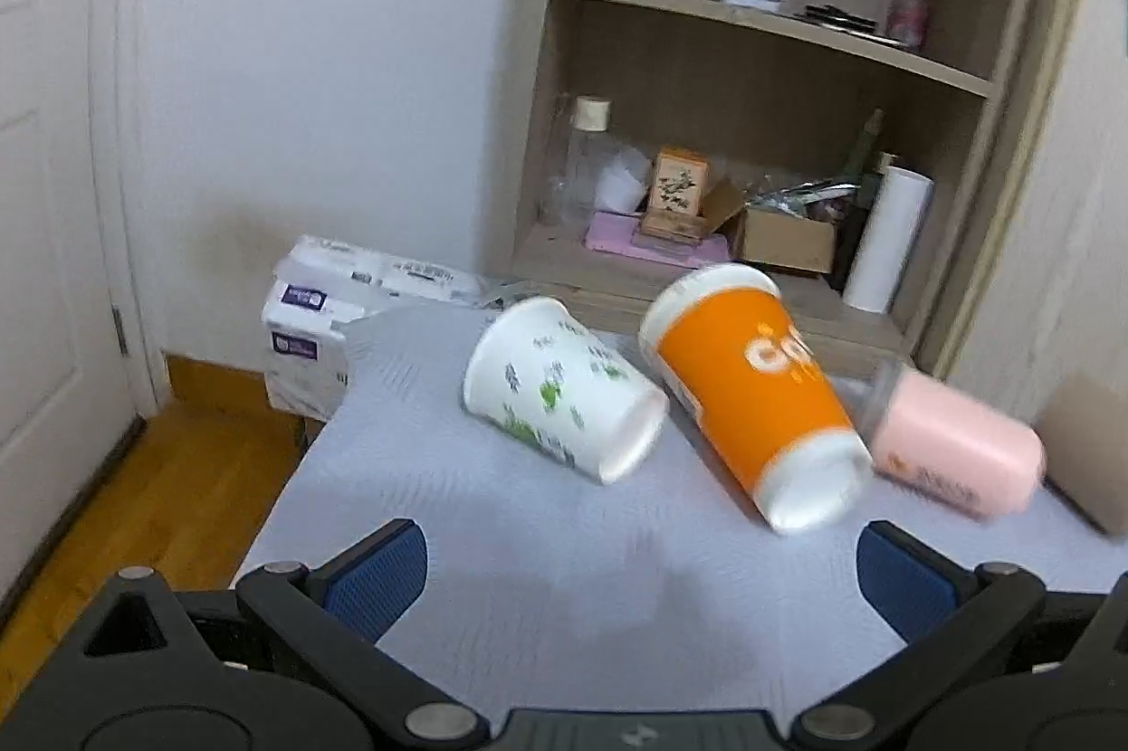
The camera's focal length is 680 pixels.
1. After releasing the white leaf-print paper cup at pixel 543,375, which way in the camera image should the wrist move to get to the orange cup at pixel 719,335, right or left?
right
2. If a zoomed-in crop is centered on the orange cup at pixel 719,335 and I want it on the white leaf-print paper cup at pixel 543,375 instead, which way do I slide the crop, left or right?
left
